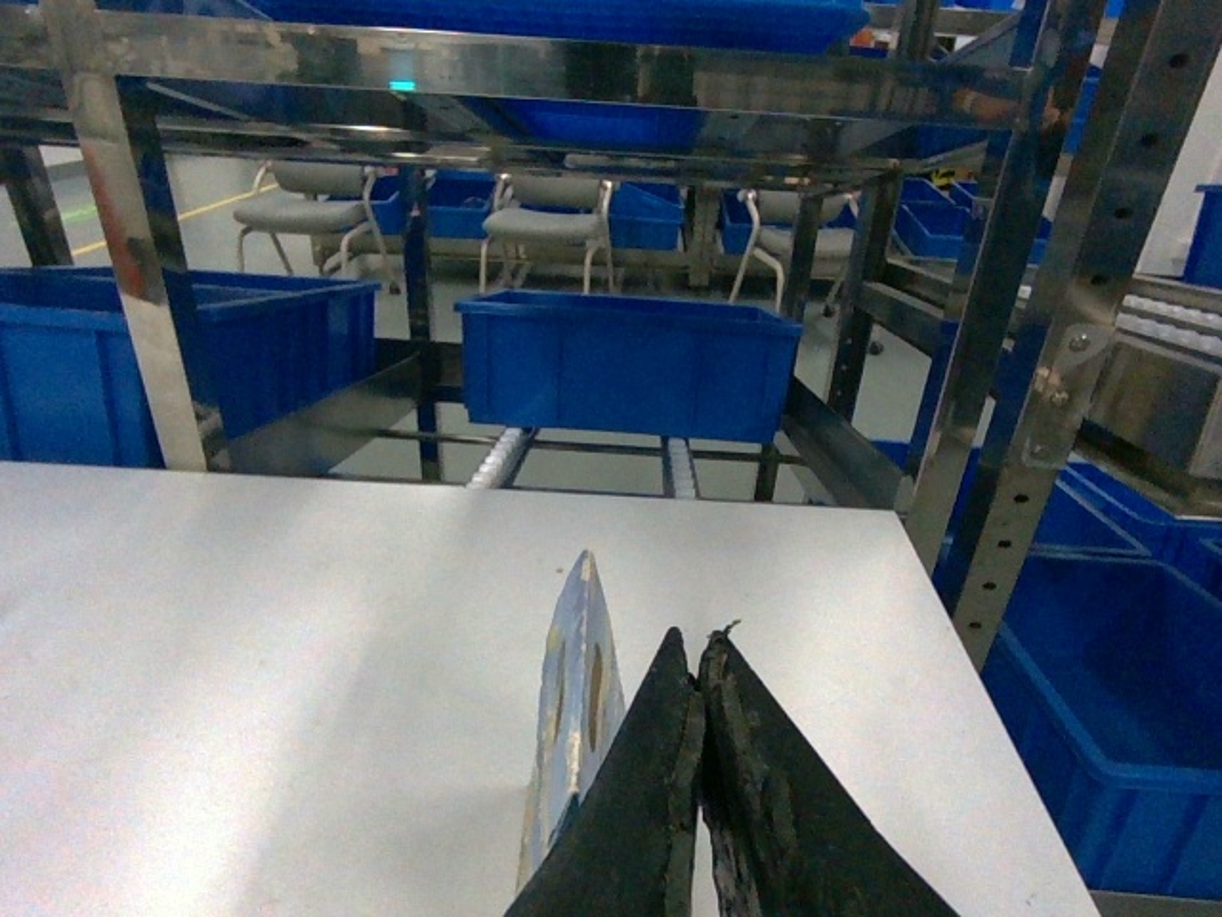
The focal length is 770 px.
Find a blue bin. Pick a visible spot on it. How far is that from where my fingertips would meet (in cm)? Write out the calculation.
Where the fingertips would meet: at (693, 644), depth: about 10.1 cm
Blue bin: at (669, 363), depth: about 106.7 cm
Forward = object depth - fingertip depth = 106.7 - 10.1 = 96.6 cm
Right of the fingertips: about 5.2 cm
Down from the fingertips: about -17.3 cm
Straight-line distance = sqrt(forward^2 + right^2 + down^2) = sqrt(96.6^2 + 5.2^2 + (-17.3)^2) = 98.3 cm
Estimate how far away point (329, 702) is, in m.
0.448
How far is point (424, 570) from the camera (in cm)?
56.6
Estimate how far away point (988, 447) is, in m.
0.690
